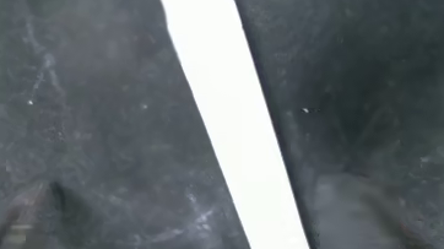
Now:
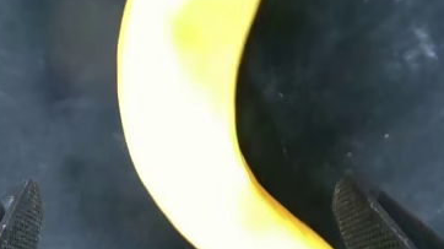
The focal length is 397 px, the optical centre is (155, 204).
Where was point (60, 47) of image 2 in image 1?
out of view
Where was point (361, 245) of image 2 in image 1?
on the gripper
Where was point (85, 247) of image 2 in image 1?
out of view
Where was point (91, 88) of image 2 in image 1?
out of view
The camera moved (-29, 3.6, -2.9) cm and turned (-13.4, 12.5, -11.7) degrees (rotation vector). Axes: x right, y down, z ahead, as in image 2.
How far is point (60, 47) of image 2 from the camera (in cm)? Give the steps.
Same point in image 1: out of view, so can't triangulate
Estimated depth ~ 12.5 cm
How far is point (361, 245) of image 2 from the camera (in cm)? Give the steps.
Same point in image 1: it moves with the camera, so can't triangulate
Estimated depth ~ 10.5 cm
